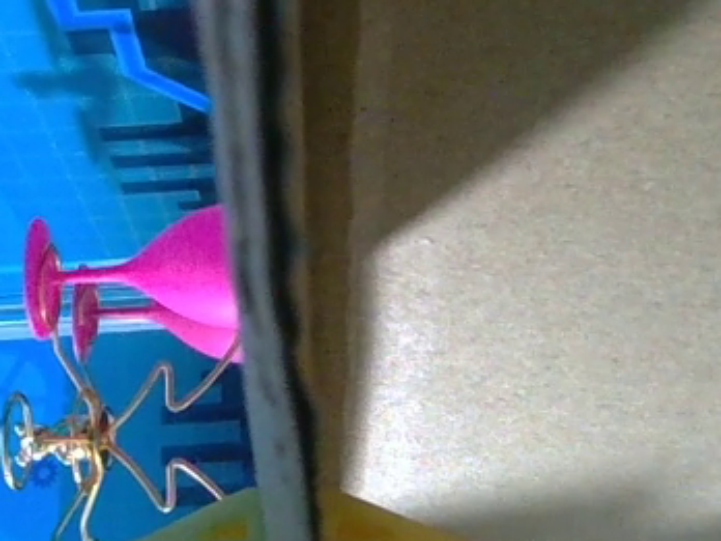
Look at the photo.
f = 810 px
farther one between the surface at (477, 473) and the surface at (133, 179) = the surface at (133, 179)
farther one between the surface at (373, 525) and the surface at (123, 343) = the surface at (123, 343)
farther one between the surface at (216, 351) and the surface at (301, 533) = the surface at (216, 351)
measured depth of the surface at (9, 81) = 54.7 cm
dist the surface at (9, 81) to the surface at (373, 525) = 55.1 cm
